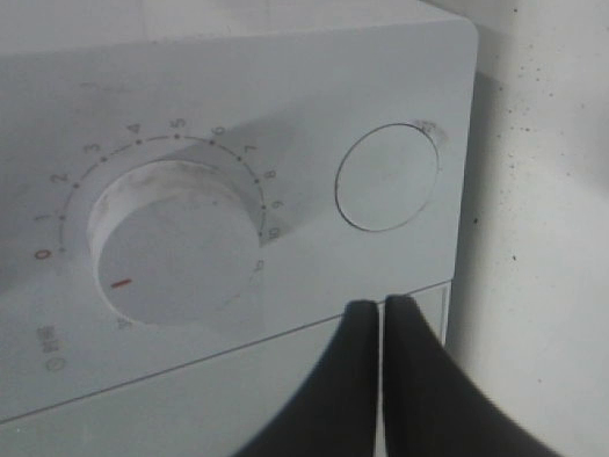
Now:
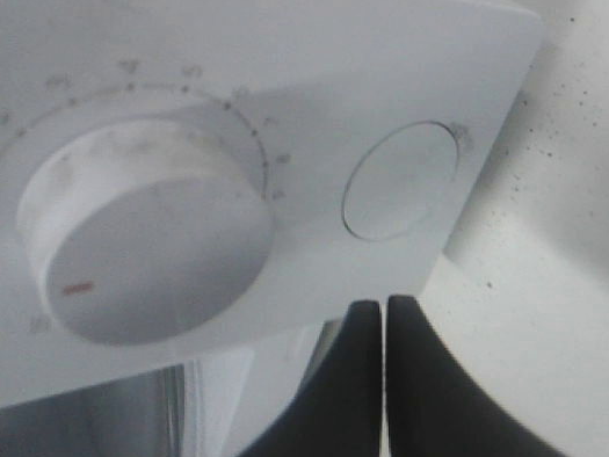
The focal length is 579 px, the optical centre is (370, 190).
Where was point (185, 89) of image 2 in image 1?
[177, 137]
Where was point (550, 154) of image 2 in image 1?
[528, 130]
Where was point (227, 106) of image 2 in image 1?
[212, 142]
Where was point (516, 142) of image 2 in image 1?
[502, 126]
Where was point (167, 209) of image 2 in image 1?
[171, 216]
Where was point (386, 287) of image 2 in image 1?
[409, 271]
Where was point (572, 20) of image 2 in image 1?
[515, 11]
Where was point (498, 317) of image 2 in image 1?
[524, 284]
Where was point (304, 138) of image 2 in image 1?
[281, 155]
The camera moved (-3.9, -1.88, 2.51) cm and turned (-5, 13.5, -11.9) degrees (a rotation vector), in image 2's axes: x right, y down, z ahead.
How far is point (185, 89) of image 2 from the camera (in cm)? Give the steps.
Match in image 1: (177, 137)
Lens distortion: small
Corrected for the turn = (177, 137) rotated by (5, -13.5, 11.9) degrees = (29, 17)
Shift in x = 29 - 185 = -156 px
Pixels from centre = 29 - 370 = -341 px
Depth = (focal length * move right - pixels from centre * move ahead) / shift = (579 * (-3.9) - (-341) * 2.51) / (-156) = (-2258.1 - (-855.91)) / (-156) = -1402.19 / (-156) = 9.0 cm
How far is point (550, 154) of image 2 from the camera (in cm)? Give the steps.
Match in image 1: (528, 130)
Lens distortion: small
Corrected for the turn = (528, 130) rotated by (5, -13.5, 11.9) degrees = (403, 101)
Shift in x = 403 - 550 = -147 px
Pixels from centre = 403 - 370 = 33 px
Depth = (focal length * move right - pixels from centre * move ahead) / shift = (579 * (-3.9) - 33 * 2.51) / (-147) = (-2258.1 - 82.83) / (-147) = -2340.93 / (-147) = 15.9 cm
